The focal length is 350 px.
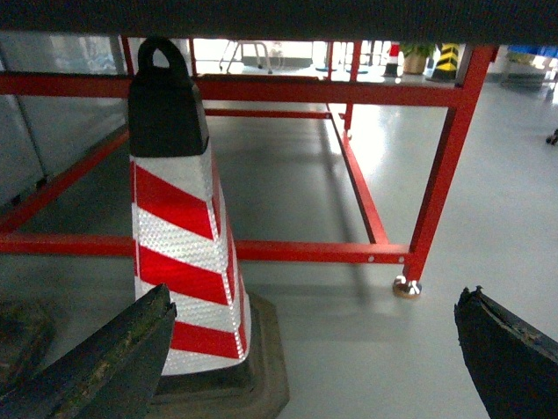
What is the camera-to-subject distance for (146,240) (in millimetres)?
533

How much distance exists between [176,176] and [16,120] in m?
1.055

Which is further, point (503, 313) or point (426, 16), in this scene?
point (426, 16)

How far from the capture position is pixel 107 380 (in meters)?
0.070

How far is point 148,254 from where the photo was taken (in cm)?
54.1

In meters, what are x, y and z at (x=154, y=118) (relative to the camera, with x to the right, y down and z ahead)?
(-0.165, -0.121, 0.471)

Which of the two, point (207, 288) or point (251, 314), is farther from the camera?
point (251, 314)

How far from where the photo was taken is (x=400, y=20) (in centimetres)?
14.8

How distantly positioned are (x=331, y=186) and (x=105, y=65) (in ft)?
4.075

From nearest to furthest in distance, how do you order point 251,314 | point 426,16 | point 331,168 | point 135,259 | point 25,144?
point 426,16
point 135,259
point 251,314
point 25,144
point 331,168

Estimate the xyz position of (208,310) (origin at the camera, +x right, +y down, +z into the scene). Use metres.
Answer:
(-0.119, 0.171, 0.594)

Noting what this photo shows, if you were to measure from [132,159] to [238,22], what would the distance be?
389 mm

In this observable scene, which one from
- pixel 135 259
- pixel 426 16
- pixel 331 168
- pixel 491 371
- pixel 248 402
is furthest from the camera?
pixel 331 168

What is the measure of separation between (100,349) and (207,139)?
490 millimetres

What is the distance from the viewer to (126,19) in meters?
0.155

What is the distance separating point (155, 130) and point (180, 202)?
0.343ft

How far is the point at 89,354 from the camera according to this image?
7.1cm

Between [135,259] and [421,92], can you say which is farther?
[421,92]

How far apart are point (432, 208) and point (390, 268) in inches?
11.71

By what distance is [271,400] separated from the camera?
67.5 centimetres

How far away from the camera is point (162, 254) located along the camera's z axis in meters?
0.543

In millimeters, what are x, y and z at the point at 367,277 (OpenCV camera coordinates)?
(259, 199, 1015)

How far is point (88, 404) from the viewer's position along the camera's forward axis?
66mm
